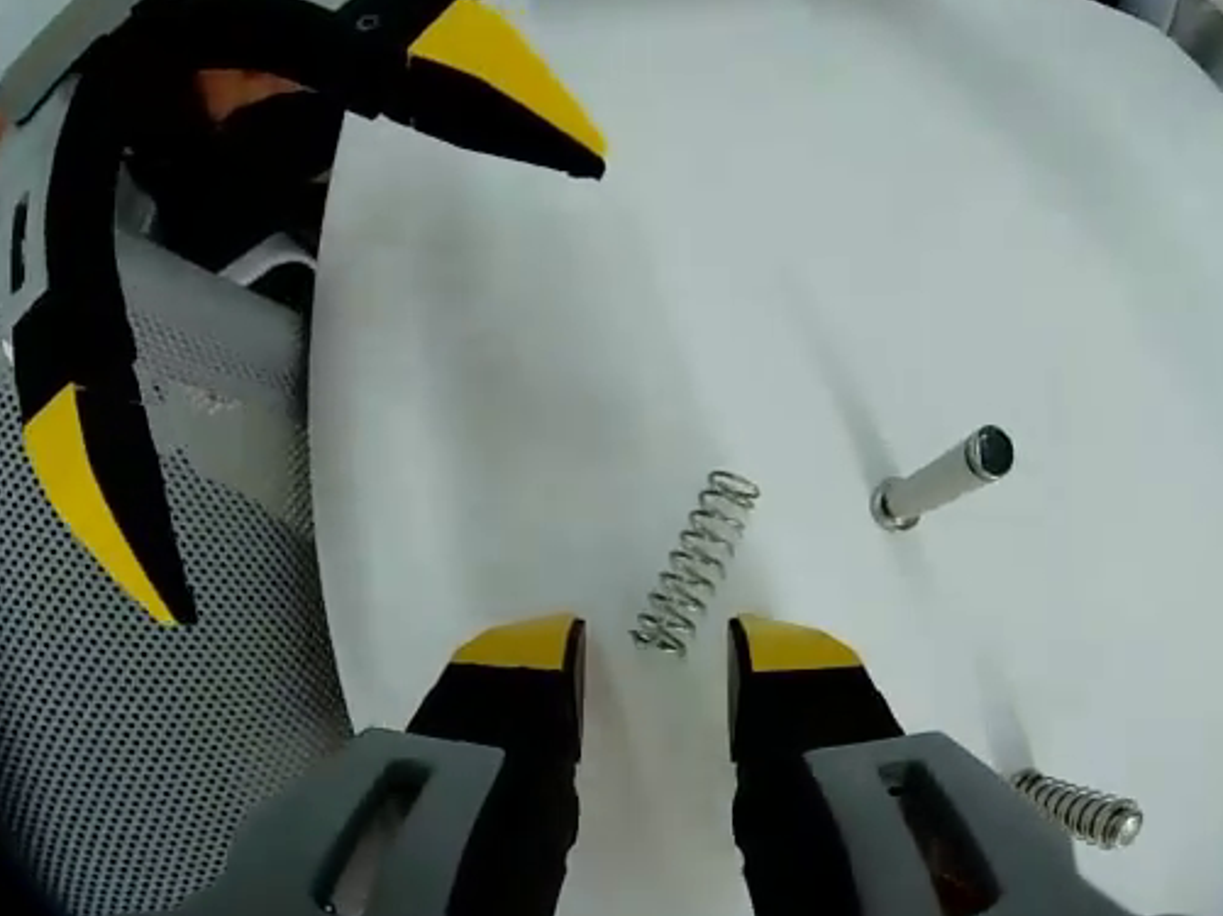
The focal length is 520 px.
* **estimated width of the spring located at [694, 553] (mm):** 17
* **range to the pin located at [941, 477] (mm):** 104
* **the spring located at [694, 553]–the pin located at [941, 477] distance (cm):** 7
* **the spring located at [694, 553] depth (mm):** 142
